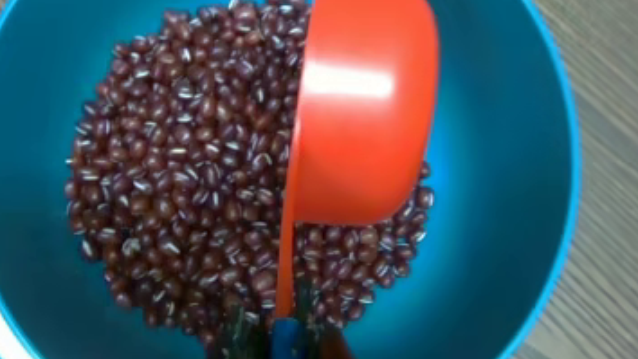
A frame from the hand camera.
Input: I need to know: is the spot at pixel (357, 266) nearer the camera than the spot at pixel (530, 116) is?
Output: No
Input: Tell me the distance between the camera and the spot at pixel (595, 136). Tell me briefly.
Output: Around 0.281 m.
Input: How far back from the lens is the spot at pixel (31, 242)? Tell me briefly.
Output: Maybe 0.167 m.
Input: Less than 0.2 m between the lens and the spot at pixel (402, 150)?
Output: Yes
Input: Check which of the spot at pixel (343, 87) and the spot at pixel (112, 64) is farther from the camera. Tell me briefly.
Output: Farther: the spot at pixel (112, 64)
Input: If you measured straight from the spot at pixel (595, 136) to the spot at pixel (31, 242) with a ruler, what would you get? Tell me briefly.
Output: Just about 0.246 m.
